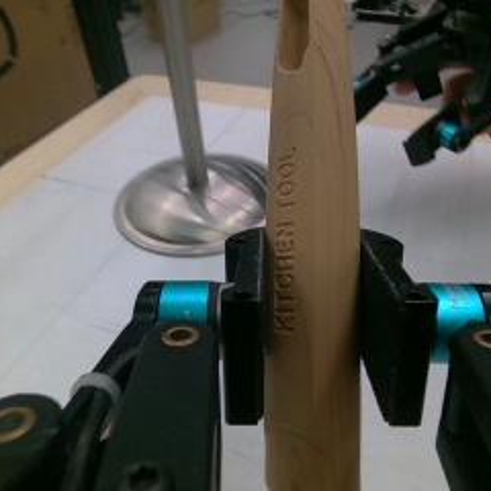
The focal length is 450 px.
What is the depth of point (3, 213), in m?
0.38
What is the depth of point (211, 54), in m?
2.40
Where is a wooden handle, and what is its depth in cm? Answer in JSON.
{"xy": [311, 209], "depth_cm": 8.5}
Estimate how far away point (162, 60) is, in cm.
231.3
